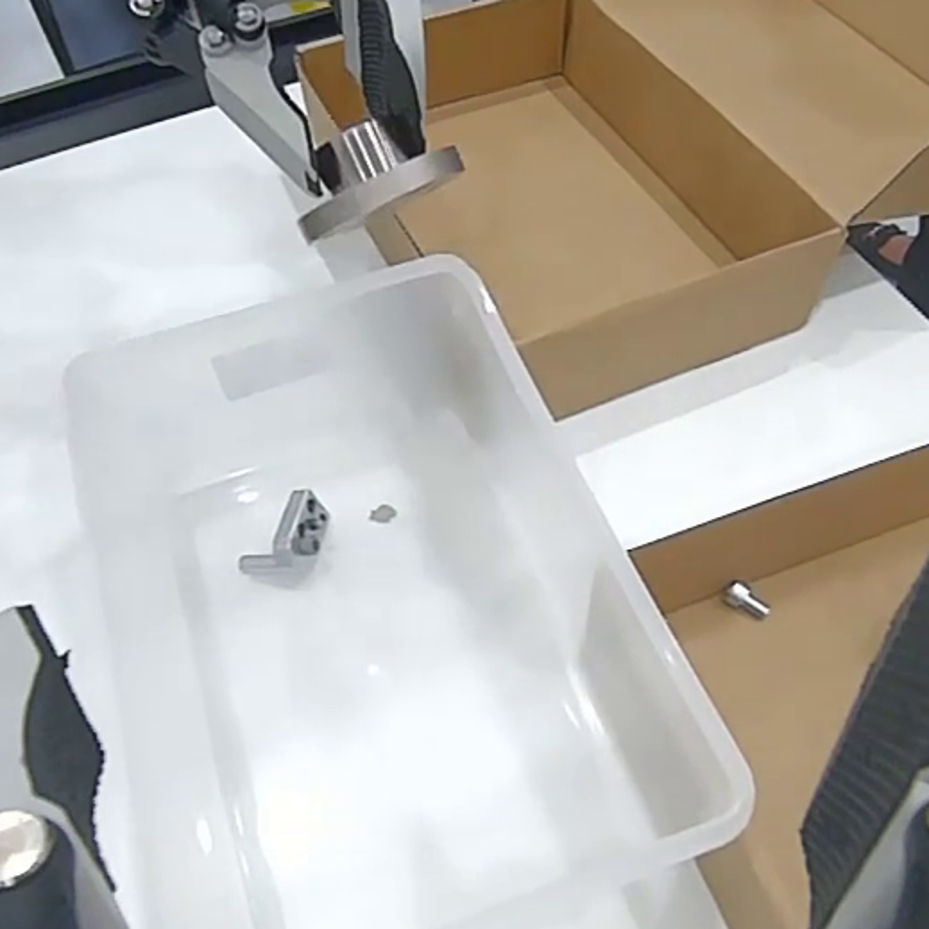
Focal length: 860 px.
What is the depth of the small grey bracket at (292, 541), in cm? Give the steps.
Physical size ~ 4.6 cm
Opposite edges: (265, 578), (321, 504)
Size in the image = sqrt((321 - 265)**2 + (578 - 504)**2) = 93 px
Depth = focal length * physical size / size in the image = 860 * 4.6 / 93 = 42.5 cm
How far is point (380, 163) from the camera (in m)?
0.26
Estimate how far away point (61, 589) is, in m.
0.43
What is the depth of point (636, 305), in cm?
45.2
